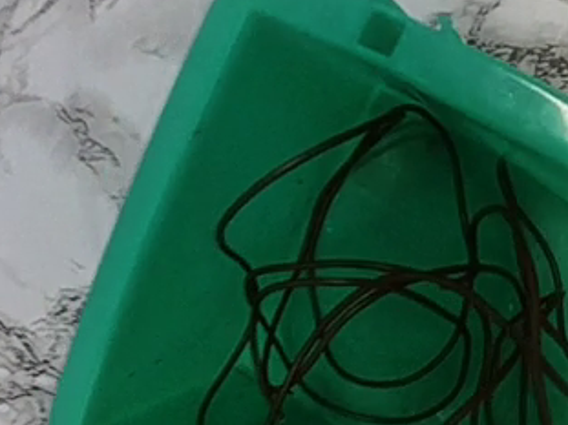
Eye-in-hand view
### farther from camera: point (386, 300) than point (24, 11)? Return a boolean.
False

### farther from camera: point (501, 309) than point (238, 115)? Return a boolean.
True

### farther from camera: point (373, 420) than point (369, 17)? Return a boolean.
True

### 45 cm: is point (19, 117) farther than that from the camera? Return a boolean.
False

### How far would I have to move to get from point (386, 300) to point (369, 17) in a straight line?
9.8 cm

